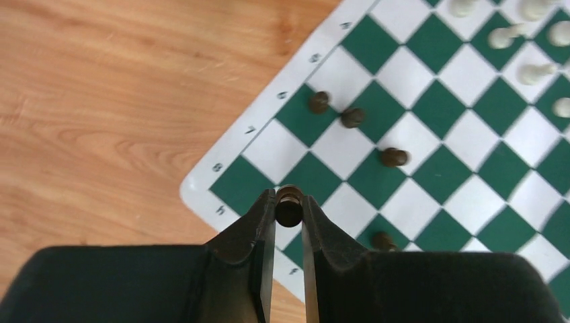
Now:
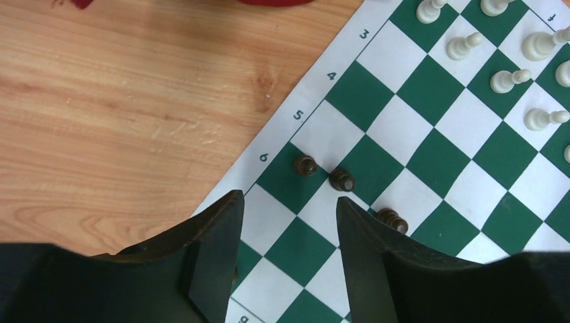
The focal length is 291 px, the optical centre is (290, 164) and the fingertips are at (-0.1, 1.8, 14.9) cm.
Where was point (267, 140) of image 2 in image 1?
[285, 80]
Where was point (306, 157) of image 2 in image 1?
[319, 97]
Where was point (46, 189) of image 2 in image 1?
[86, 114]
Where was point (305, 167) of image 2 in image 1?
[318, 106]
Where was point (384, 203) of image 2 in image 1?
[389, 143]
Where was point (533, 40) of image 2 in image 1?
[529, 1]
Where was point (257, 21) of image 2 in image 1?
out of view
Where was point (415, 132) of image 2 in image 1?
[419, 79]
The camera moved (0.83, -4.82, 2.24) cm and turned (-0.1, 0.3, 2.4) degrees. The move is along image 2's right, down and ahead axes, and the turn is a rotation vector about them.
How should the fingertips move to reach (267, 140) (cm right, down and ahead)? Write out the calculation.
In image 1: (285, 80)
Lens distortion: small
Corrected for the turn = (285, 80) rotated by (0.1, -0.3, -2.4) degrees = (280, 80)
Parallax in y = 80 − 140 = -60 px
Pixels from centre = 80 − 164 = -84 px
Depth = (focal length × move down − pixels from centre × move ahead) / parallax = (291 × (-4.82) − (-84) × 2.24) / (-60) = (-1402.62 − (-188.16)) / (-60) = -1214.46 / (-60) = 20.2 cm
Right of the camera = (x − centre x) × depth / focal length = (267 − 290) × 20.2 / 291 = -1.6 cm
Down from the camera = (y − centre y) × depth / focal length = (140 − 164) × 20.2 / 291 = -1.7 cm
Offset = (right, down, depth) − fingertips = (-1.6, -1.7, 20.2) − (-0.1, 1.8, 14.9) = (-1.5, -3.5, 5.3) cm
Is that point where the fingertips would close? no
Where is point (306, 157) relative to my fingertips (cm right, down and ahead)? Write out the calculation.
In image 1: (319, 97)
Lens distortion: small
Corrected for the turn = (319, 97) rotated by (0.1, -0.3, -2.4) degrees = (315, 95)
Parallax in y = 95 − 157 = -62 px
Pixels from centre = 95 − 164 = -69 px
Depth = (focal length × move down − pixels from centre × move ahead) / parallax = (291 × (-4.82) − (-69) × 2.24) / (-62) = (-1402.62 − (-154.56)) / (-62) = -1248.06 / (-62) = 20.1 cm
Right of the camera = (x − centre x) × depth / focal length = (306 − 290) × 20.1 / 291 = 1.1 cm
Down from the camera = (y − centre y) × depth / focal length = (157 − 164) × 20.1 / 291 = -0.5 cm
Offset = (right, down, depth) − fingertips = (1.1, -0.5, 20.1) − (-0.1, 1.8, 14.9) = (1.2, -2.3, 5.2) cm
Is that point where the fingertips would close? no
